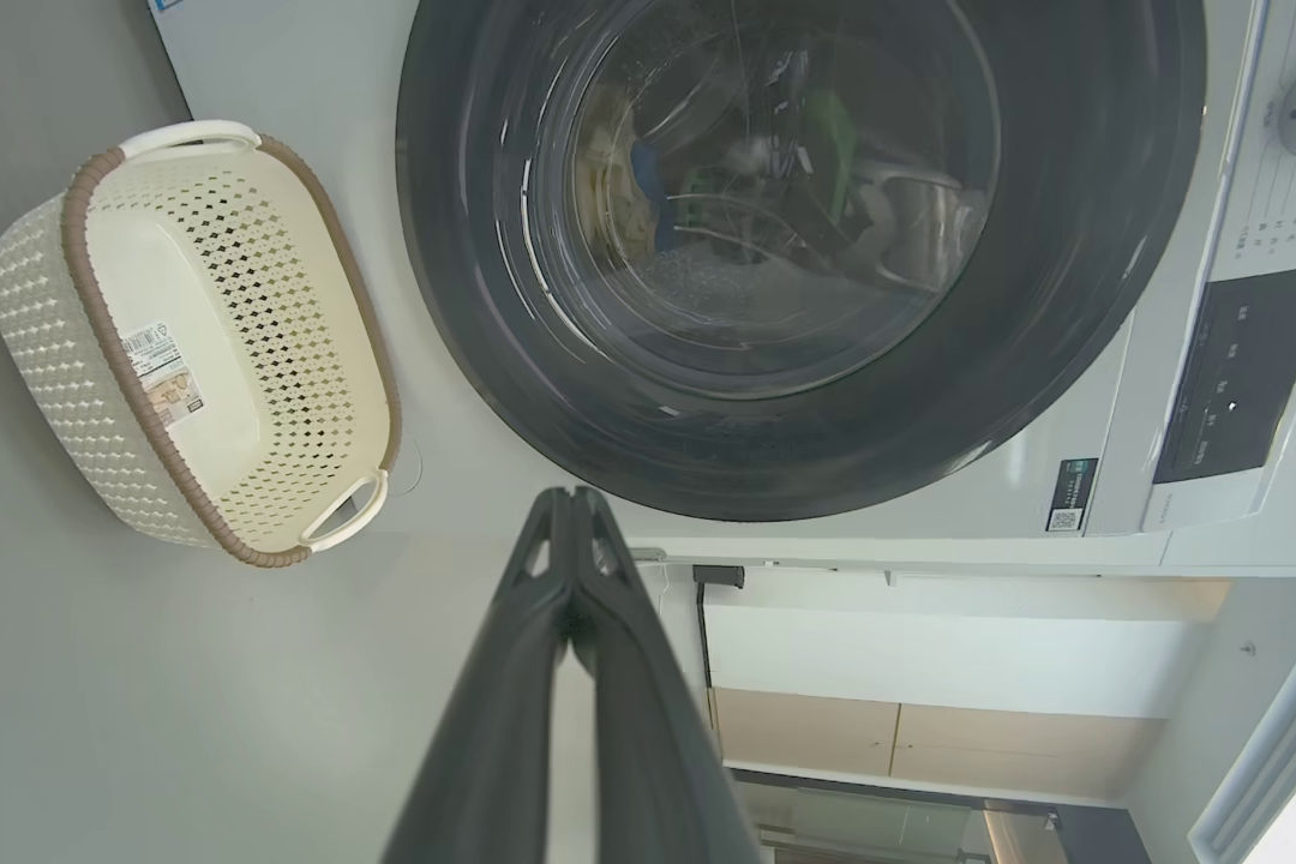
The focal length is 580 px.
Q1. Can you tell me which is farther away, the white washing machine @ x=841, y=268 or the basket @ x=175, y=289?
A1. basket

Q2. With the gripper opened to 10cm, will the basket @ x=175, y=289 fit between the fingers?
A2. no

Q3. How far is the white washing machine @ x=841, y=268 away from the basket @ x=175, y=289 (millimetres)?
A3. 544

